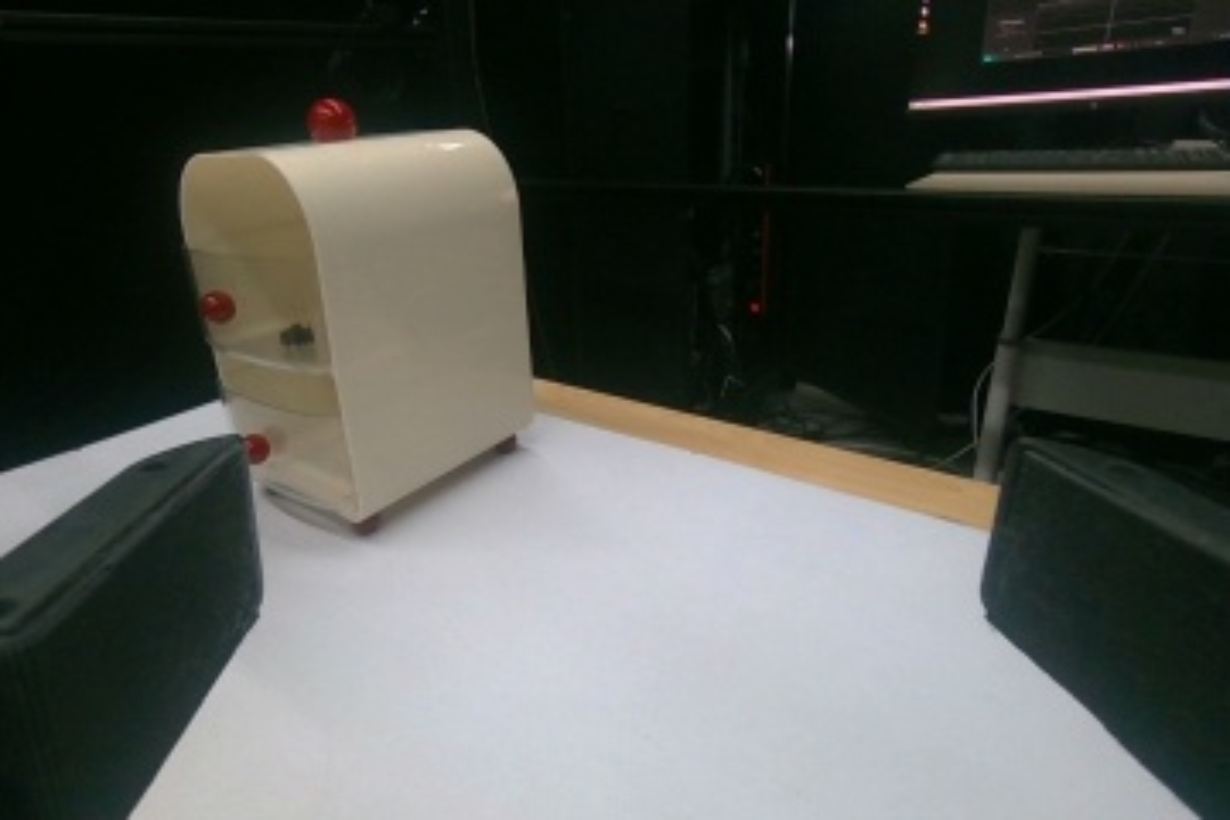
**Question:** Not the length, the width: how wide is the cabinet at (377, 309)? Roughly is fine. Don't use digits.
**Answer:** Nineteen centimetres.

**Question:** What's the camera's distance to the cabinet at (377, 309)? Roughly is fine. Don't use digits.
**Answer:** Thirty-nine centimetres.

